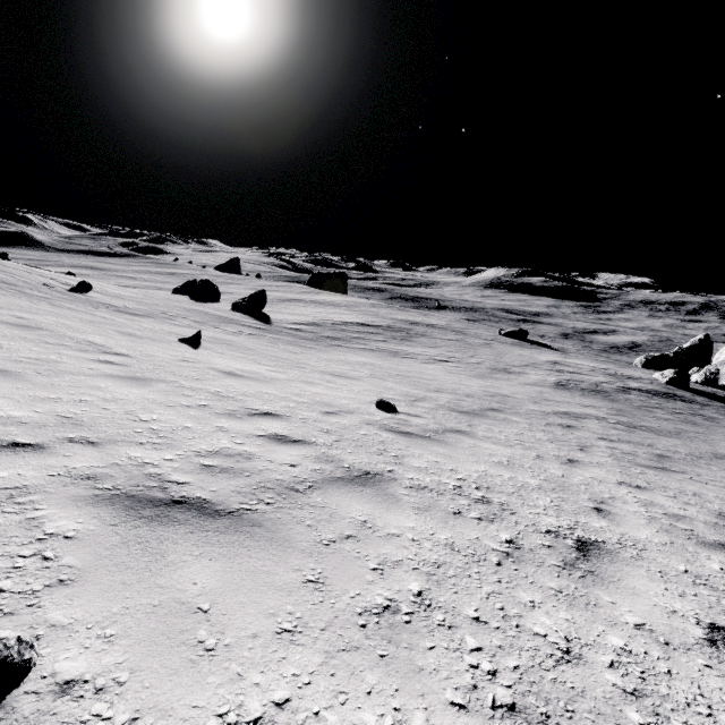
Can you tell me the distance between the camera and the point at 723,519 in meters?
5.34

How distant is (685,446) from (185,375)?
13725 millimetres

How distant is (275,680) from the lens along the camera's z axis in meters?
1.42

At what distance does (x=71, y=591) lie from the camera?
158 centimetres

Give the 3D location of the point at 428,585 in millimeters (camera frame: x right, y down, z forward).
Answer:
(418, 1403, 2285)

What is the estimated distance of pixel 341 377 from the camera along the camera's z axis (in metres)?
11.6

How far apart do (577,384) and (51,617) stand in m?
22.6

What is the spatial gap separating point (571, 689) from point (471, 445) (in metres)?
4.73

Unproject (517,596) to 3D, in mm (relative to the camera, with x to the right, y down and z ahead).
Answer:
(1017, 1539, 2385)

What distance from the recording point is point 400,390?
11438 millimetres

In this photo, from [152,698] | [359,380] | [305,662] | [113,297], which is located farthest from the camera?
[113,297]

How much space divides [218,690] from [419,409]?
8.07 m

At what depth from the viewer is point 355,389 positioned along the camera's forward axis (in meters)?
10.2

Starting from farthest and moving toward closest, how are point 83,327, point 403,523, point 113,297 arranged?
point 113,297 > point 83,327 > point 403,523

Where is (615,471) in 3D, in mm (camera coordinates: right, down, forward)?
(4875, 2105, 6980)

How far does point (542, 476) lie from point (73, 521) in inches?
218

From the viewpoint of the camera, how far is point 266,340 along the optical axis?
17.2m

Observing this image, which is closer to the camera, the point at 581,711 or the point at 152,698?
the point at 152,698

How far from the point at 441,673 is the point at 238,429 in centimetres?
333

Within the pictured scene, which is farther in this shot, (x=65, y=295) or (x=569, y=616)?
(x=65, y=295)

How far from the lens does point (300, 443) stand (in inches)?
173

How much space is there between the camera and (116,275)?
68.8 metres

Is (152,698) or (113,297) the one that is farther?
(113,297)
